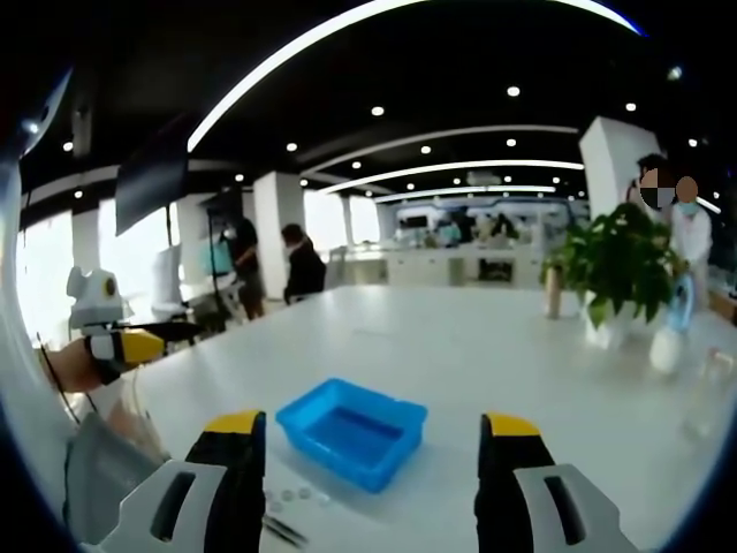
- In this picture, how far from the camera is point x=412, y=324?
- About 72.7 cm.
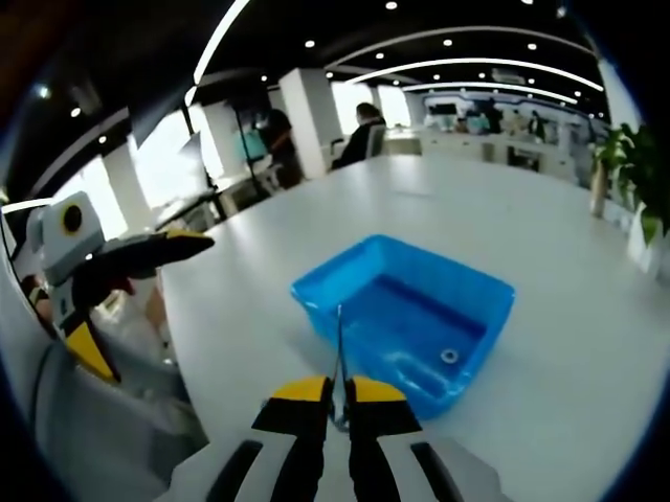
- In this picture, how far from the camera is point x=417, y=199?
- About 48.0 cm.
